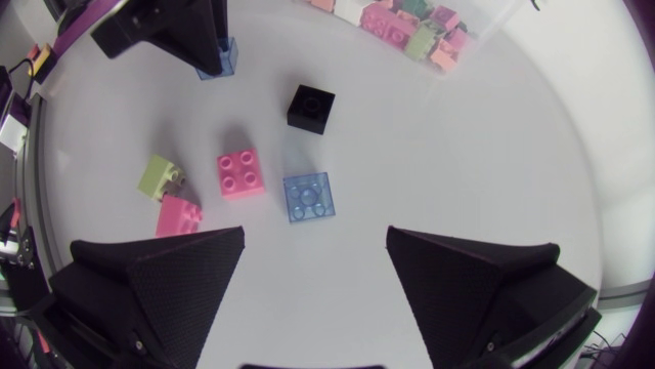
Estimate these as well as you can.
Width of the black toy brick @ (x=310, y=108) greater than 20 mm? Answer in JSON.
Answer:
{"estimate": true}
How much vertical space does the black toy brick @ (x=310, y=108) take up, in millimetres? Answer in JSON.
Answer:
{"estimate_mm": 23}
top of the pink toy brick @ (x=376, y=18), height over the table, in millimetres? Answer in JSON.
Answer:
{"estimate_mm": 43}
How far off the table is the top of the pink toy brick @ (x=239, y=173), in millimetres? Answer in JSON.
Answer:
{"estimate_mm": 22}
